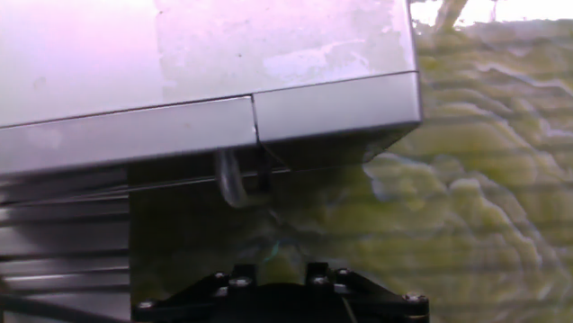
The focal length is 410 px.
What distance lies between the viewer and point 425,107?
1.481 feet

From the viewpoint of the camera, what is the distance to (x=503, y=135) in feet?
1.449

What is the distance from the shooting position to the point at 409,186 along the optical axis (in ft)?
1.461

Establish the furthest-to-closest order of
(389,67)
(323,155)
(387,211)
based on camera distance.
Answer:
(387,211)
(323,155)
(389,67)

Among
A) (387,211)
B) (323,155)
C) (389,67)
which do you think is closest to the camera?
(389,67)

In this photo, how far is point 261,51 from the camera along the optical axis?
7.63 inches

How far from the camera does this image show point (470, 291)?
16.91 inches

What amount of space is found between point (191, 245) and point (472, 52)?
1.251 feet

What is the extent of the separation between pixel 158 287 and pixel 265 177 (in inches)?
7.60

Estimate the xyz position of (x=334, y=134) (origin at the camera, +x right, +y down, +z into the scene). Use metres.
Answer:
(0.023, -0.013, 0.192)

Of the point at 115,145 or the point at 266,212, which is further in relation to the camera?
the point at 266,212

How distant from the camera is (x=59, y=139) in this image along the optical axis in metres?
0.201

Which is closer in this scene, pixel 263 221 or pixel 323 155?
pixel 323 155

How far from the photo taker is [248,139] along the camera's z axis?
19.4 cm

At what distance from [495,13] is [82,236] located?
21.01 inches

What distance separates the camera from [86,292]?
47.2 cm

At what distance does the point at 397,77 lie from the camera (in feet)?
0.616

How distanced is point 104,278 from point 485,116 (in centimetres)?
46.4

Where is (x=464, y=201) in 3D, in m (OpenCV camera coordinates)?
(0.192, 0.043, 0.439)

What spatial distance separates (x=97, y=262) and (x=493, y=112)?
475mm

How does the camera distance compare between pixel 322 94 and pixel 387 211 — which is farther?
pixel 387 211

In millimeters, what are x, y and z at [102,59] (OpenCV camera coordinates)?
(-90, -50, 200)

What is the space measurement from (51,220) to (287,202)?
10.98 inches
